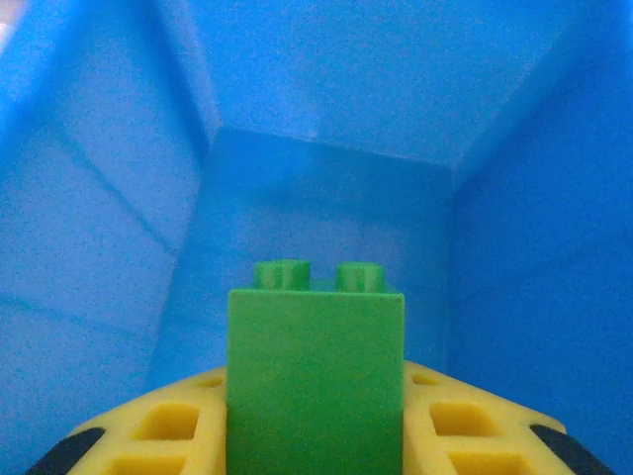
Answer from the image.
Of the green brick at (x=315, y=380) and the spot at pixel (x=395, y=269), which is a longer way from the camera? spot at pixel (x=395, y=269)
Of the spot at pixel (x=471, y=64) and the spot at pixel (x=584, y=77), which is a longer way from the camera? spot at pixel (x=471, y=64)
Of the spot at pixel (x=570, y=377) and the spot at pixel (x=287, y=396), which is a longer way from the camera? spot at pixel (x=570, y=377)
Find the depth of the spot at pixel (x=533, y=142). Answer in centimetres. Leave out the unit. 14
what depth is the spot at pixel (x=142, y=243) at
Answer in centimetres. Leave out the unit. 14
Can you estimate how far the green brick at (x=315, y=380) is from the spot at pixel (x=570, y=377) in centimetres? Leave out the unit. 8
